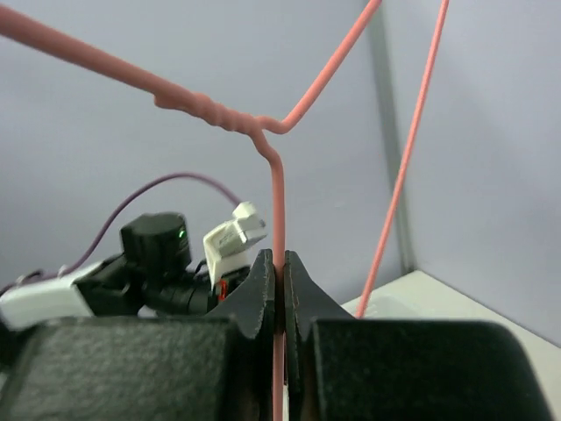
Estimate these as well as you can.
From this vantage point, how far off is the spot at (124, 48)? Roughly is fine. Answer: ~69 cm.
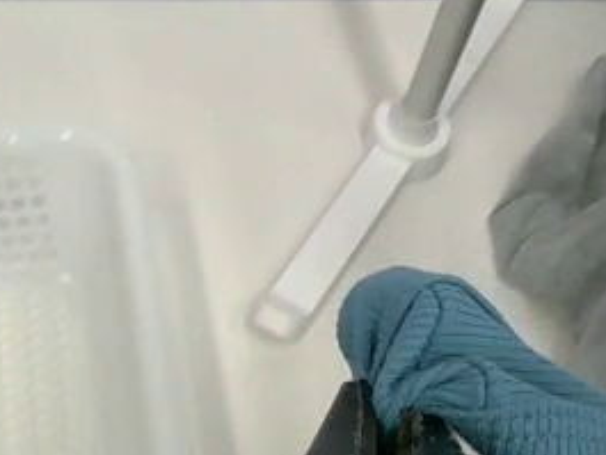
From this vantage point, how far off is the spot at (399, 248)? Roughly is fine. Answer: ~60 cm.
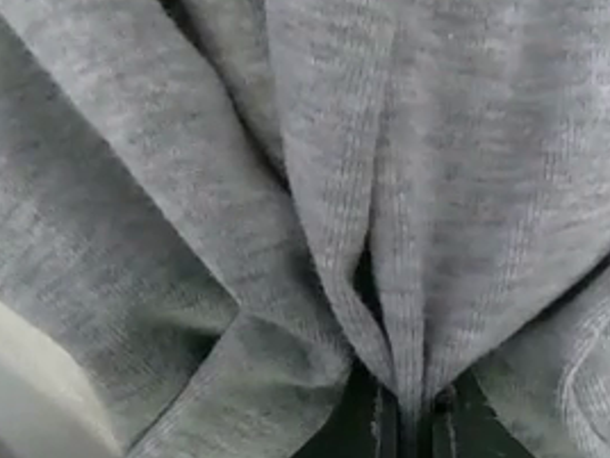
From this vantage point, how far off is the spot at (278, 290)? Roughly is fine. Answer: ~13 cm.
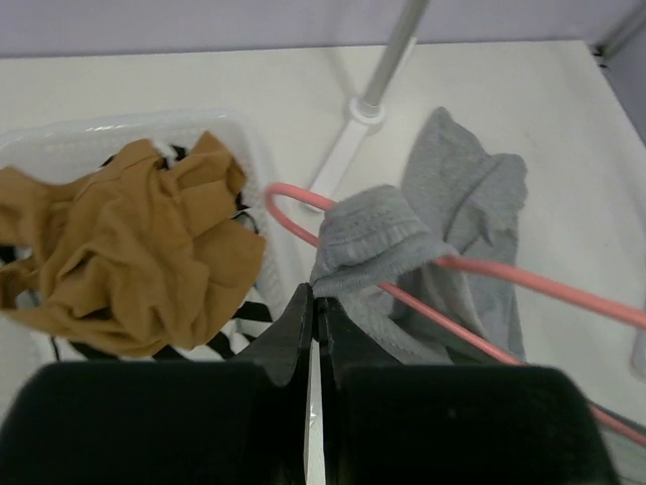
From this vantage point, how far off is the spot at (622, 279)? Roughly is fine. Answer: ~57 cm.
